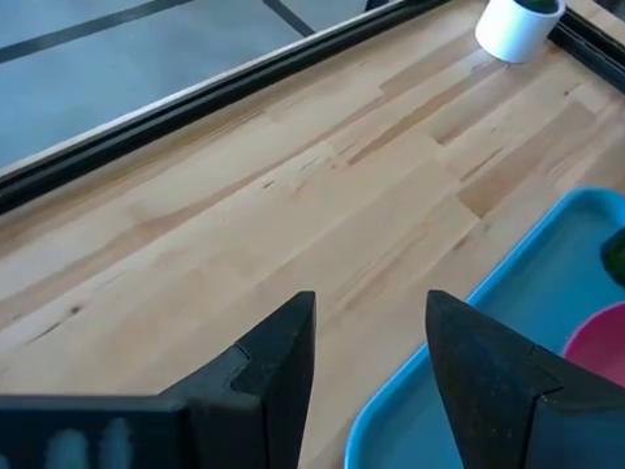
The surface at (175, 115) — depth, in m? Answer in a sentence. The range from the camera to the surface at (175, 115) is 0.43 metres.
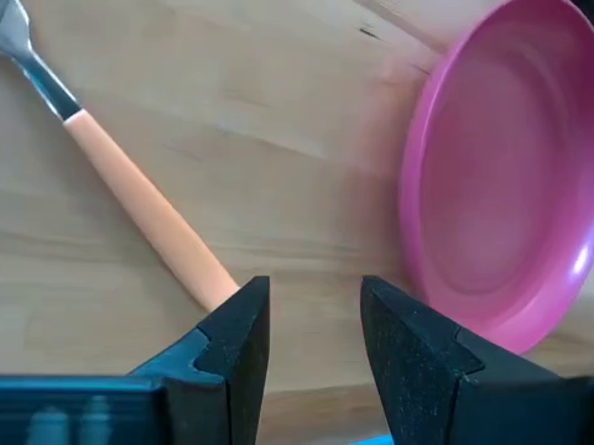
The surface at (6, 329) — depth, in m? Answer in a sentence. The range from the camera to the surface at (6, 329) is 0.15 metres.
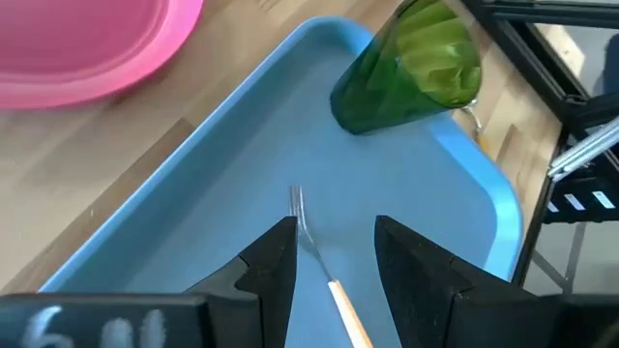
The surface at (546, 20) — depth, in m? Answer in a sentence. The range from the camera to the surface at (546, 20) is 0.42 metres.
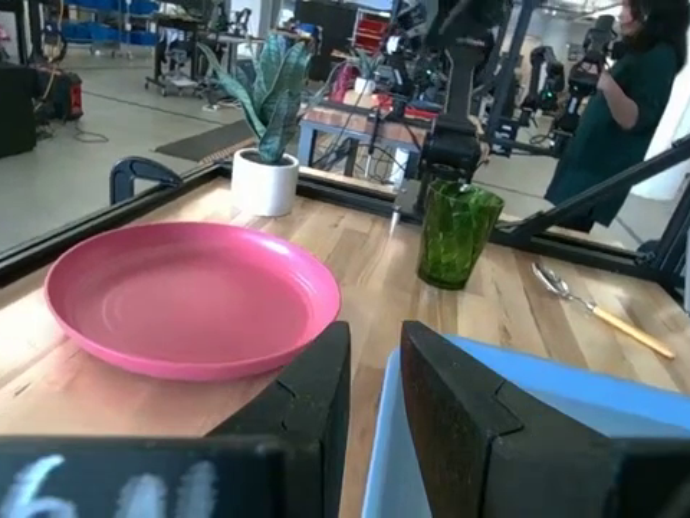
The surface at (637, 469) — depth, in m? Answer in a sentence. The range from the camera to the surface at (637, 469) is 0.04 metres.
